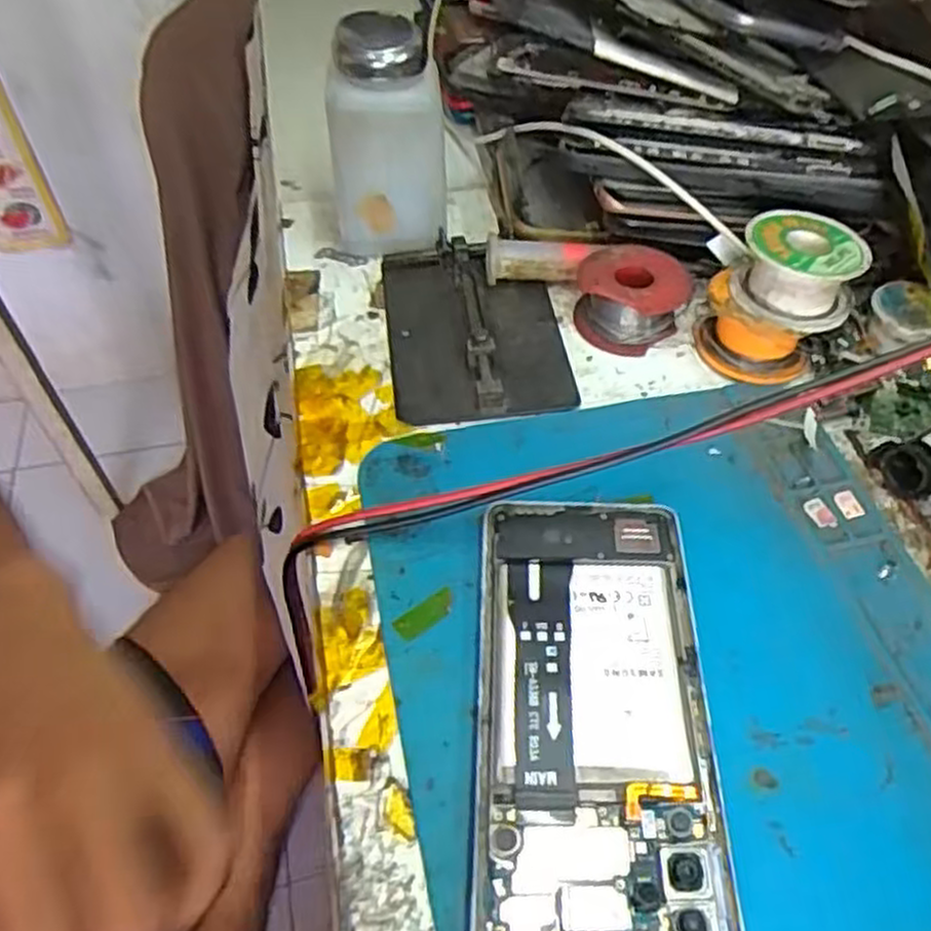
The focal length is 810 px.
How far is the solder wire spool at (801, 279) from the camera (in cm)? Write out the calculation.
Endpoints: (747, 223), (868, 271)
True size ≈ 5.8 cm
Size in the image = √((868 - 747)² + (271 - 223)²) = 130 px
Distance from the camera = focal length × true size / size in the image = 810 × 5.8 / 130 = 36.1 cm
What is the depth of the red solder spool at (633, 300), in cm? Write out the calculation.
Endpoints: (576, 301), (690, 300)
True size ≈ 5.4 cm
Size in the image = √((690 - 576)² + (301 - 300)²) = 114 px
Distance from the camera = focal length × true size / size in the image = 810 × 5.4 / 114 = 38.4 cm
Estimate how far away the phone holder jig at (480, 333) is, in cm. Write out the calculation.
Endpoints: (387, 335), (562, 337)
True size ≈ 8.2 cm
Size in the image = √((562 - 387)² + (337 - 335)²) = 175 px
Distance from the camera = focal length × true size / size in the image = 810 × 8.2 / 175 = 38.0 cm
